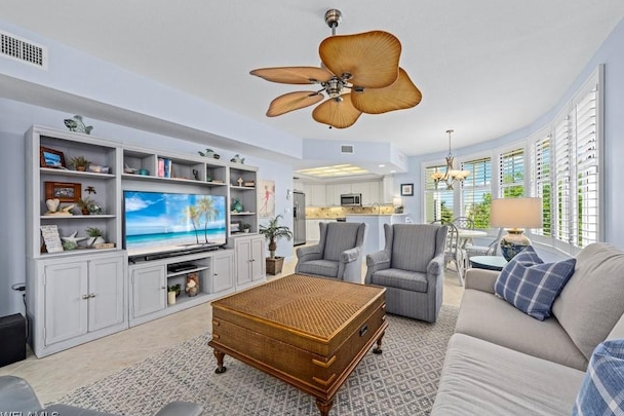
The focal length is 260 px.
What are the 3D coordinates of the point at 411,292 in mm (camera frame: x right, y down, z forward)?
(1009, 857, 2568)

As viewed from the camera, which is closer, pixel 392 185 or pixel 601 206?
pixel 601 206

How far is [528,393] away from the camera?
960 millimetres

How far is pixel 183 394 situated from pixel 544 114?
537cm

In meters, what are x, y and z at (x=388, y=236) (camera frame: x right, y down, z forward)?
(0.97, 0.36, 3.20)

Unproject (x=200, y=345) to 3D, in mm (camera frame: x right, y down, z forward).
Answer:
(-968, 1199, 2235)

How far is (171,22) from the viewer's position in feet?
6.36

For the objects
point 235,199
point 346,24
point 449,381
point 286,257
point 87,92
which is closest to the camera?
point 449,381

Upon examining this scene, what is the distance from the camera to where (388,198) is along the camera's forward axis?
23.7 ft

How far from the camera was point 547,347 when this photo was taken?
1276 mm

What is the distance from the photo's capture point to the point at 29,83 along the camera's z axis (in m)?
2.08

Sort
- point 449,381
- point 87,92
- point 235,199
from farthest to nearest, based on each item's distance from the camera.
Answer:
point 235,199, point 87,92, point 449,381

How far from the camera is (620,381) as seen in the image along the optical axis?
547mm

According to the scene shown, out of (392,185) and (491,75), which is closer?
(491,75)

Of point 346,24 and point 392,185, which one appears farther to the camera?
point 392,185

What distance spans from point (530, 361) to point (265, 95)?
3.26 m

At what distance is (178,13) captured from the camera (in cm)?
187

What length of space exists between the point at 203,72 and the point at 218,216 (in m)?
1.85

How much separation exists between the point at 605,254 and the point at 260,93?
3262 mm

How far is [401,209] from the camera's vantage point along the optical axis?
6.74m

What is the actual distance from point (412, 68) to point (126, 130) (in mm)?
3269

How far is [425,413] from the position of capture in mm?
1418

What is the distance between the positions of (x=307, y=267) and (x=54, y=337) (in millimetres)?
2407
